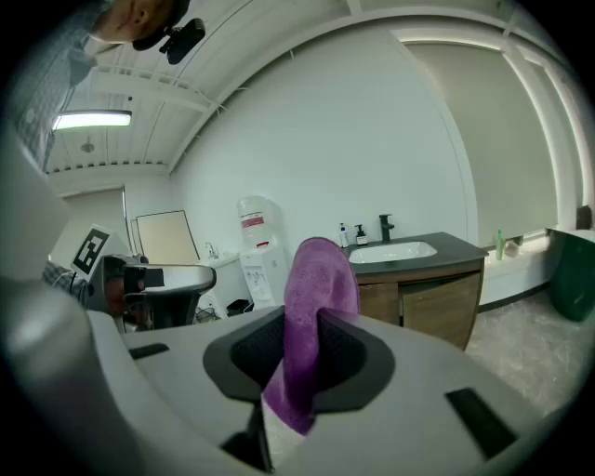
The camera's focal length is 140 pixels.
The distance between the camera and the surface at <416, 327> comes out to 0.45 m.
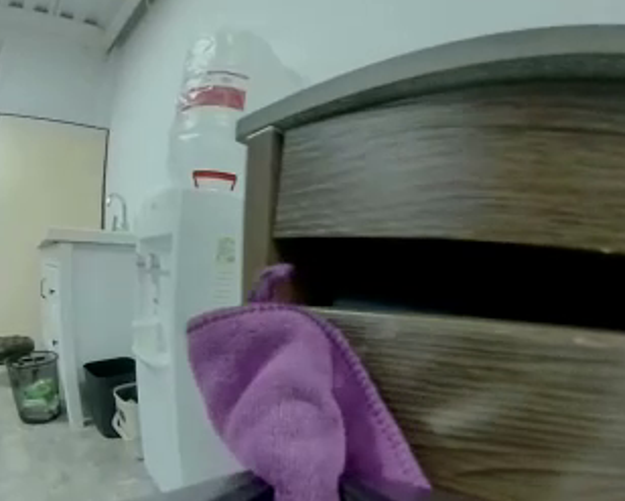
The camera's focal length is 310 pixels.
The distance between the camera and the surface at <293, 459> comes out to 0.08 m.
